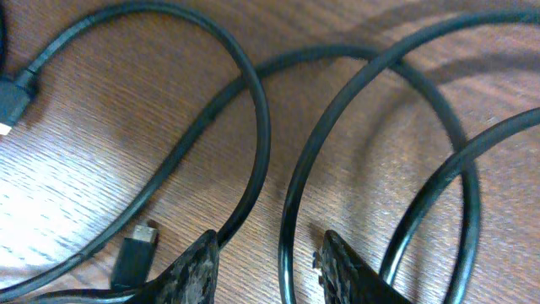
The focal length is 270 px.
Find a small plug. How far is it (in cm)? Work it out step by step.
Position in the image: (135, 252)
Endpoints: (119, 250), (152, 261)
Size in pixels = sqrt((152 - 119)^2 + (261 - 250)^2) = 35 px
Physical size: about 1.6 cm
Depth = focal length * physical size / size in pixels = 270 * 1.6 / 35 = 12.3 cm
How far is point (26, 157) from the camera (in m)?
0.143
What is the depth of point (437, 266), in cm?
12.3
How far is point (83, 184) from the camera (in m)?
0.140
